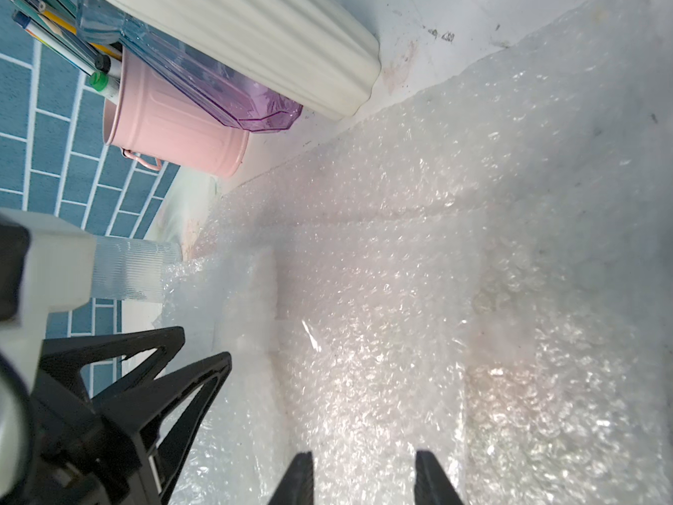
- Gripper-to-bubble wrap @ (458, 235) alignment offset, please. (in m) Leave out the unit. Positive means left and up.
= -0.053, 0.025
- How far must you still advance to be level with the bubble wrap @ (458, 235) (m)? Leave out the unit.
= 0.104
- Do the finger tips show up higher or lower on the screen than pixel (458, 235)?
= lower
